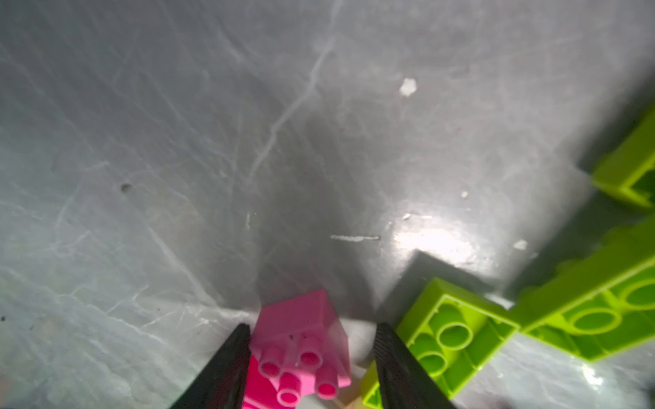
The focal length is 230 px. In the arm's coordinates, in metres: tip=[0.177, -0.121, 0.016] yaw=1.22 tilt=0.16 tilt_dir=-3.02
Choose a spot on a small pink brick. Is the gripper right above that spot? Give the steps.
Small pink brick: at (297, 316)
Spot straight below the gripper: (314, 338)
Offset right in the image ≈ -0.006 m
Offset up in the image ≈ 0.013 m
Image right, in the arm's axes = (cos(yaw), sin(yaw)) = (cos(1.22), sin(1.22)) = (0.344, 0.939)
Image up, in the arm's axes = (-sin(yaw), cos(yaw)) = (-0.939, 0.344)
Move = offset right * image right + offset up * image up = -0.006 * (0.344, 0.939) + 0.013 * (-0.939, 0.344) = (-0.014, -0.001) m
Goal = tip + move = (0.177, -0.121) + (-0.014, -0.001) = (0.163, -0.122) m
Distance to move = sqrt((-0.014)^2 + (-0.001)^2) = 0.014 m
Lined up (within 0.02 m)? 0.014 < 0.02, so yes
